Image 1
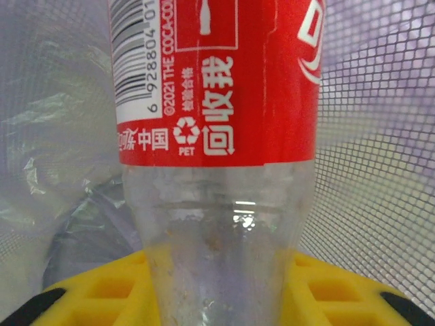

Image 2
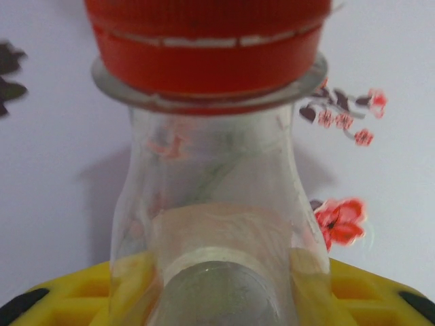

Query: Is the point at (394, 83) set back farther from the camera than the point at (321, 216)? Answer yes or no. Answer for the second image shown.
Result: No
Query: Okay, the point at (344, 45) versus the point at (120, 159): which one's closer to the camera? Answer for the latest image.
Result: The point at (120, 159)
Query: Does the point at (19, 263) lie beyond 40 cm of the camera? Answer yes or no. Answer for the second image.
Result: No
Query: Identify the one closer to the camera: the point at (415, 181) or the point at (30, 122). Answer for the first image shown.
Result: The point at (30, 122)
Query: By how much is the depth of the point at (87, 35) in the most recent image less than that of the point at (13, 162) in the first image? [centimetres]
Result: 2.6 cm
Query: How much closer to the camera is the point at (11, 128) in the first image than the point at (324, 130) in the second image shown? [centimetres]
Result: 19.3 cm
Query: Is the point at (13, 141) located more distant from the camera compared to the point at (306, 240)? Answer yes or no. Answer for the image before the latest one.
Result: No
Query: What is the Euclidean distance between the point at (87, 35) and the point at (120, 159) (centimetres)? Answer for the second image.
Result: 13.1 cm
